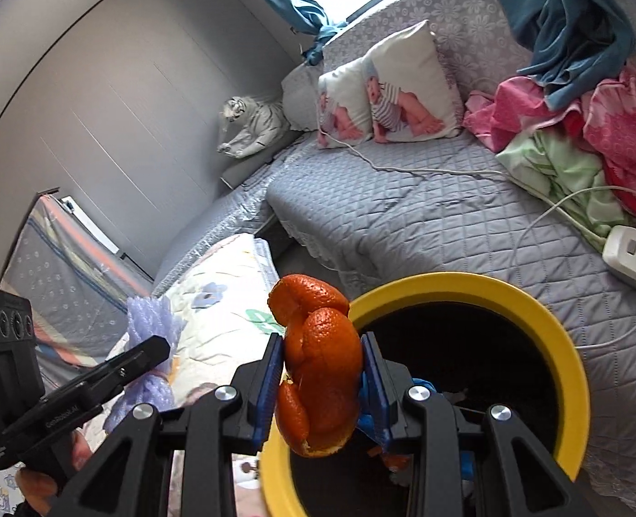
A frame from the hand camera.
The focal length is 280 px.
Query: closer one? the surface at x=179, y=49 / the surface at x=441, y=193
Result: surface at x=441, y=193
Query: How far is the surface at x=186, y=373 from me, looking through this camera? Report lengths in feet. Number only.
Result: 1.1
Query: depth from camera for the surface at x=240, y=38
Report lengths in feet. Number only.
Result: 6.1
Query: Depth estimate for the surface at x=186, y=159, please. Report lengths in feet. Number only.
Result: 6.9
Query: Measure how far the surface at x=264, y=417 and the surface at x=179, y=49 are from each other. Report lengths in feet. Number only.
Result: 9.0
